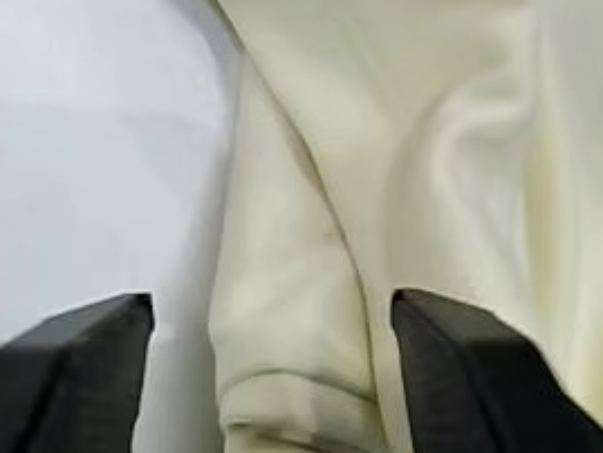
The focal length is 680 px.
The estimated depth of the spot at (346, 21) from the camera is 14 cm.
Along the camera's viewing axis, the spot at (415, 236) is 12 cm out.
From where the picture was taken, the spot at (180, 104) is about 13 cm away.
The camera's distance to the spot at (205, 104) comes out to 14 cm.
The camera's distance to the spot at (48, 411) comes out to 7 cm.
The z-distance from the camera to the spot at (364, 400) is 11 cm.
